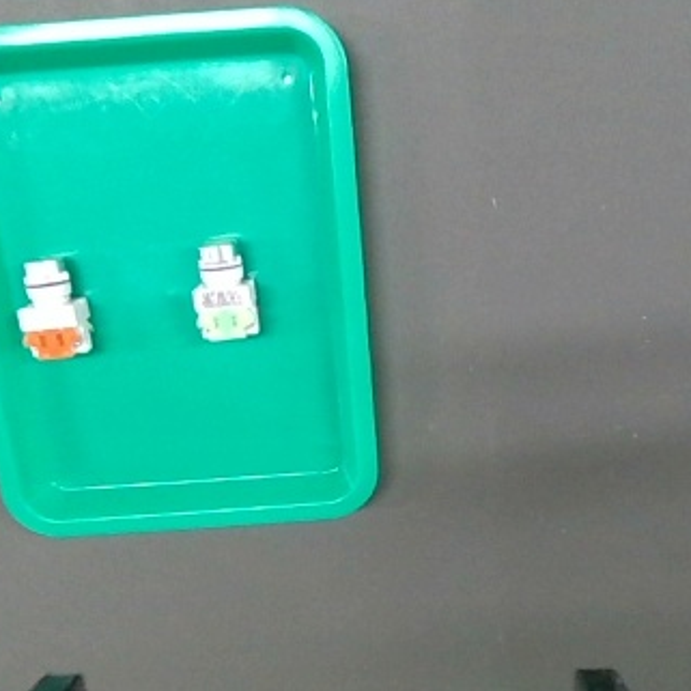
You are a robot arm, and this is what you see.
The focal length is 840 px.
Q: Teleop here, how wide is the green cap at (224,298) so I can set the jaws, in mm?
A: It measures about 41 millimeters.
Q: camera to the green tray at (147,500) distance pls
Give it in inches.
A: The depth is 23.5 inches.
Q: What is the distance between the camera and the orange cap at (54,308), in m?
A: Somewhere near 0.542 meters.
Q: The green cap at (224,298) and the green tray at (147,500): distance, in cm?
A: It comes to 16.3 centimeters.
